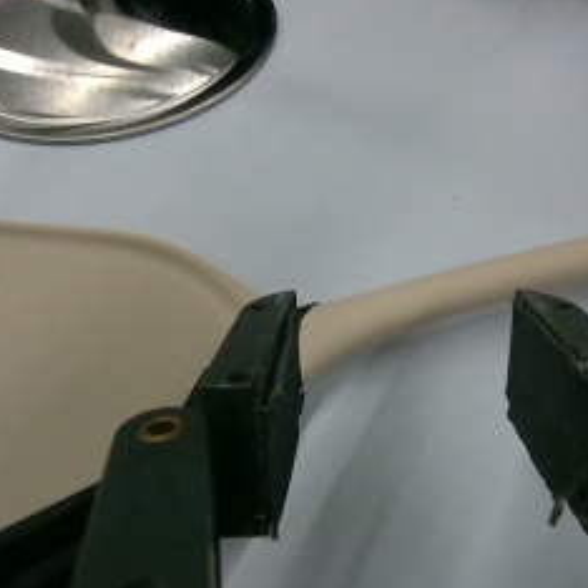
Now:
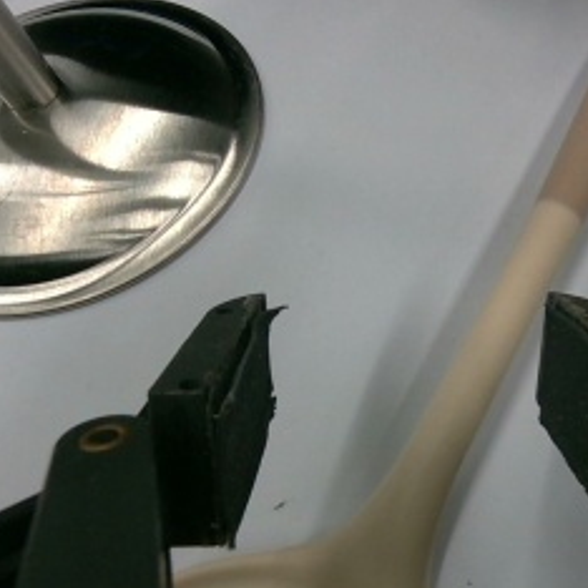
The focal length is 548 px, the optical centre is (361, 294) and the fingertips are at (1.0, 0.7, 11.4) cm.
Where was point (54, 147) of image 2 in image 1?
[95, 42]
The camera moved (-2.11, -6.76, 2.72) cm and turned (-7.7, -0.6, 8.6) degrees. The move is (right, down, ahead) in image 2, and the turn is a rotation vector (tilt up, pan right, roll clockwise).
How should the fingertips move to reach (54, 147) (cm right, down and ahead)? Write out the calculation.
Match in image 1: (95, 42)
Lens distortion: small
Without the rotation = (95, 42) rotated by (7.7, 0.6, -8.6) degrees = (41, -5)
Shift in y = -5 − 147 = -152 px
Pixels from centre = -5 − 294 = -299 px
Depth = (focal length × move down − pixels from centre × move ahead) / shift = (548 × (-6.76) − (-299) × 2.72) / (-152) = (-3704.48 − (-813.28)) / (-152) = -2891.2 / (-152) = 19.0 cm
Right of the camera ≈ -10.8 cm
Down from the camera ≈ -5.2 cm
From the fingertips = (right, down, depth) − fingertips = (-10.8, -5.2, 19.0) − (1.0, 0.7, 11.4) = (-11.8, -5.9, 7.6) cm
Is that point where the fingertips would close? no
